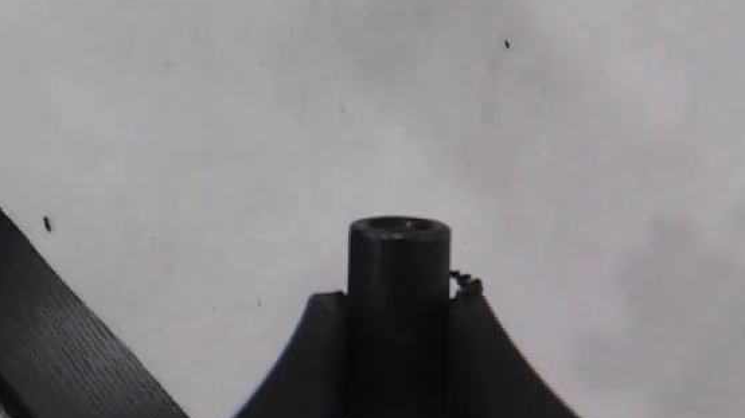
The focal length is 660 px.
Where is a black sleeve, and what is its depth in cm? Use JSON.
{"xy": [398, 289], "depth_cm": 10.5}
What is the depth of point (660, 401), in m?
0.324
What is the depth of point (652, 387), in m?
0.325
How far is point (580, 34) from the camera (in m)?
0.358
